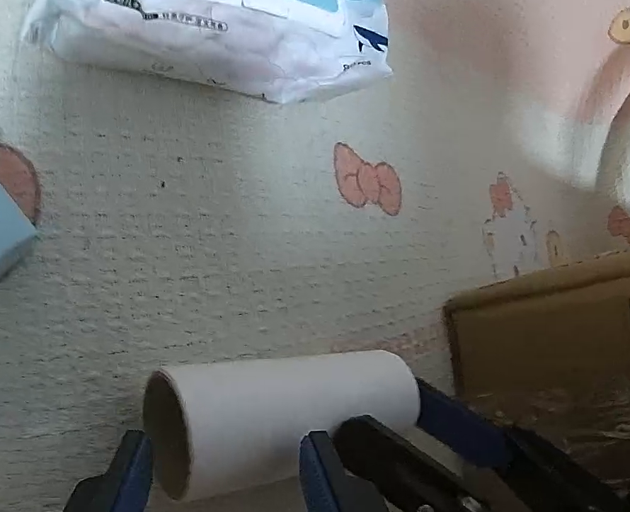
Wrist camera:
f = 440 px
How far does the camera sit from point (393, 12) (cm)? The camera is 30.3 centimetres from point (393, 12).
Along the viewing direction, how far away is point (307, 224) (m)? Its depth is about 0.206 metres.
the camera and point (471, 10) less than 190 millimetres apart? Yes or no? no
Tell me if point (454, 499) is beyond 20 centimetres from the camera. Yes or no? no
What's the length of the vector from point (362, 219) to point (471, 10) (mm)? It's about 250 millimetres.
